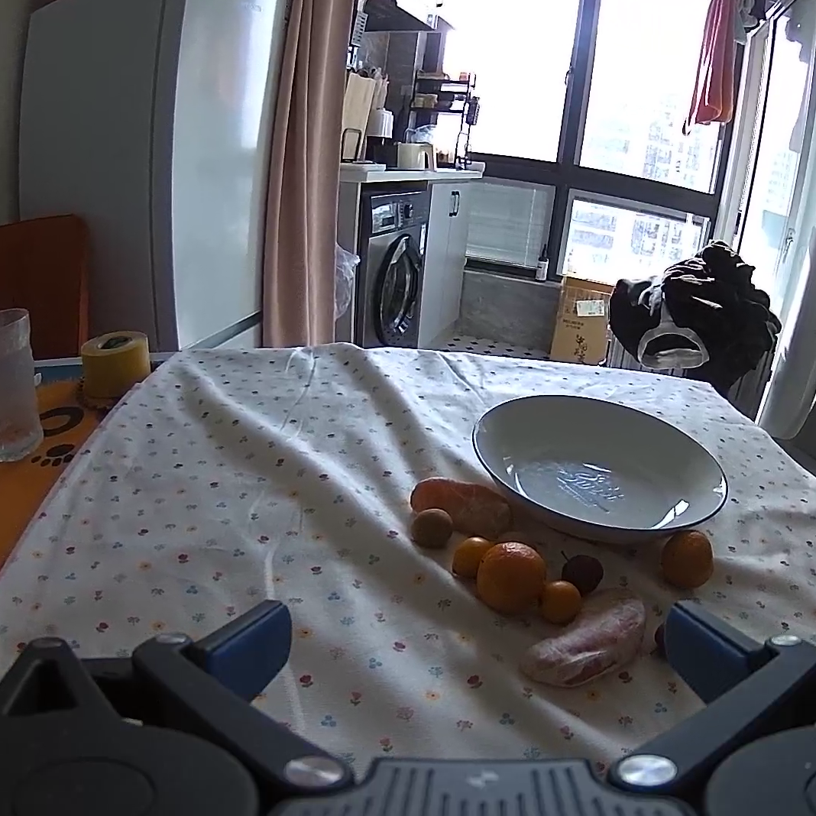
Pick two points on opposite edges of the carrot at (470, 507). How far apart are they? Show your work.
Physical size ≈ 7.4 cm
Endpoints: (410, 496), (511, 515)
Size in pixels = √((511 - 410)² + (515 - 496)²) = 103 px
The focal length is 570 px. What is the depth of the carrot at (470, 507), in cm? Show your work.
Distance from the camera = focal length · physical size / size in pixels = 570 · 7.4 / 103 = 41.0 cm
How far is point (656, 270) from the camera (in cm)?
278.3
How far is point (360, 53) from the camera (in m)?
2.292
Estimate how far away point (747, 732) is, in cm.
6.4
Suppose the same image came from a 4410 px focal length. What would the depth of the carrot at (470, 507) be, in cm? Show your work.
Distance from the camera = focal length · physical size / size in pixels = 4410 · 7.4 / 103 = 316.8 cm
